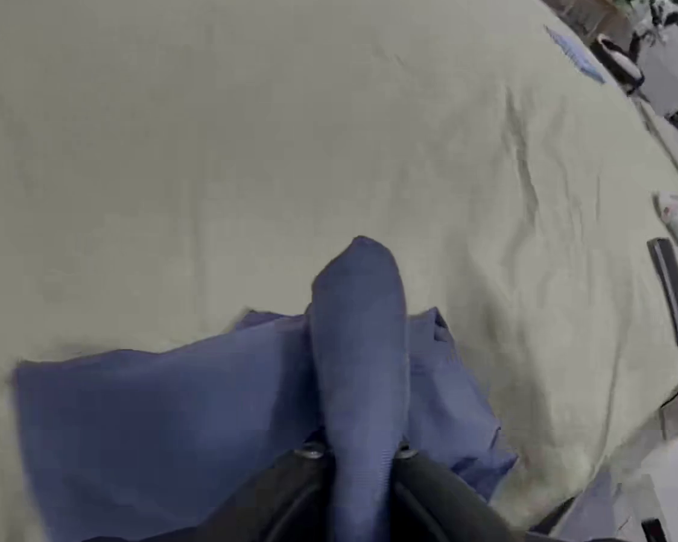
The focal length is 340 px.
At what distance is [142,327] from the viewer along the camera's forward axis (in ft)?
0.549

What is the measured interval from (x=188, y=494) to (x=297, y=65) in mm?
331

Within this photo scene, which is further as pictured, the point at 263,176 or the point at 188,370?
the point at 263,176

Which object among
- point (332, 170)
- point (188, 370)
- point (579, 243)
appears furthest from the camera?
point (579, 243)

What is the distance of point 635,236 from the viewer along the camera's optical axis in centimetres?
35.1

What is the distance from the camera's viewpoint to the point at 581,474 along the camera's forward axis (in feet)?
0.672

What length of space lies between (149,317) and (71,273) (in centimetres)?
5.8

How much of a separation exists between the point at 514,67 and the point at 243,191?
1.509ft

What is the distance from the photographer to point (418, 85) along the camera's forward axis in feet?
1.036

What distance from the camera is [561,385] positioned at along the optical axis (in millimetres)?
230

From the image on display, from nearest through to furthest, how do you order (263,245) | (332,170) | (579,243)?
(263,245) → (332,170) → (579,243)

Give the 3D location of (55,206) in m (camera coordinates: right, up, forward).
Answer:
(-0.184, 0.042, 0.172)

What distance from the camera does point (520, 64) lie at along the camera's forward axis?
1.407ft

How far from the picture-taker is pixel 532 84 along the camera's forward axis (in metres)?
0.411

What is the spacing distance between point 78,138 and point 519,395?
0.373m

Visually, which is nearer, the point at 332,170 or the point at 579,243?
the point at 332,170

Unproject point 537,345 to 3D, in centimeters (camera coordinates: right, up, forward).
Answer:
(15.6, -5.9, 23.7)

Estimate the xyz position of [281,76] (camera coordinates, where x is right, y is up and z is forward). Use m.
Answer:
(-0.051, 0.169, 0.266)

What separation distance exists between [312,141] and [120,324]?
0.182 m

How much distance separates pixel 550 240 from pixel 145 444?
35.1 cm

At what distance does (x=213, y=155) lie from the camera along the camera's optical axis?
21.9cm

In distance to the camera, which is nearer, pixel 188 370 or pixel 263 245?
pixel 188 370

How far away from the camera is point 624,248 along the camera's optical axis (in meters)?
0.329
